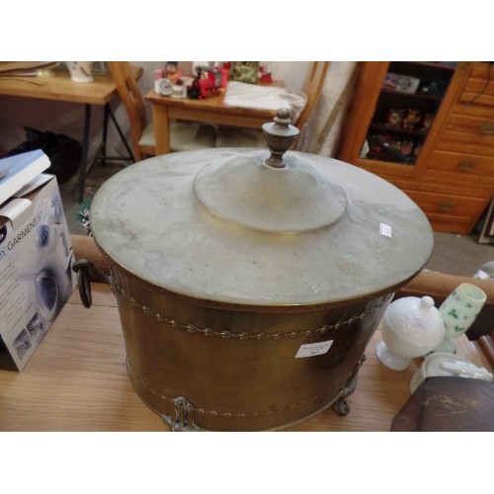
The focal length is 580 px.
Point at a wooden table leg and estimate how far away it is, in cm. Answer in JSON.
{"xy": [84, 152], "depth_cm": 301.8}
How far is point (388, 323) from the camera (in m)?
1.849
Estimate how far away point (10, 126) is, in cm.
341.9
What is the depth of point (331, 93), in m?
2.979
